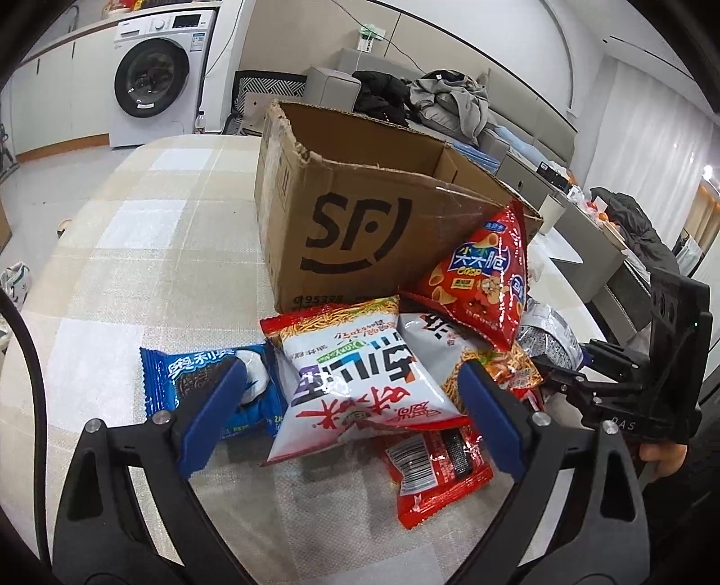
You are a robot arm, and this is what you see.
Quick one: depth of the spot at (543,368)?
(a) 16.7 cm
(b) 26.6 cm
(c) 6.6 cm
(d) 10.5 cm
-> a
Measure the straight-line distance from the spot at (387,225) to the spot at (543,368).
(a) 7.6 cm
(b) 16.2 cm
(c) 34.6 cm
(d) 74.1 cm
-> b
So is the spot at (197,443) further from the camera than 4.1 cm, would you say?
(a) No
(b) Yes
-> b
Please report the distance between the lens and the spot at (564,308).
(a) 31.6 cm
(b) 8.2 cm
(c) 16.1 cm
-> a
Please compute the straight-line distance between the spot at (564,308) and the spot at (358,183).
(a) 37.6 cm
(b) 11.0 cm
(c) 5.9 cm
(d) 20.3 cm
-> a
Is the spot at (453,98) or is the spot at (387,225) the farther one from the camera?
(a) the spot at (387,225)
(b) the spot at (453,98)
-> b
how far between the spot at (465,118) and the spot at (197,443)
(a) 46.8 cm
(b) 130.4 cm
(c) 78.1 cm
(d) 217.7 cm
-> d
